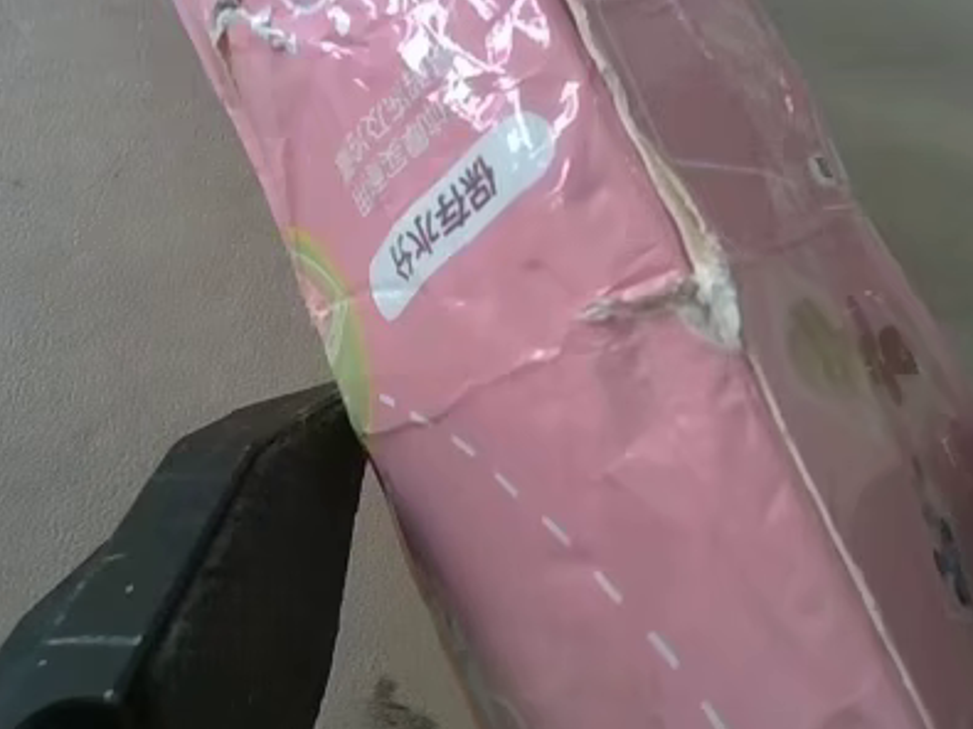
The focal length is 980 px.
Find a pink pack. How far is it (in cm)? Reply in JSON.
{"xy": [626, 400], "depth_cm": 6.7}
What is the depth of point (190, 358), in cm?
12.1
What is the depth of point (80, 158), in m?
0.127
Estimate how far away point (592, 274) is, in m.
0.067
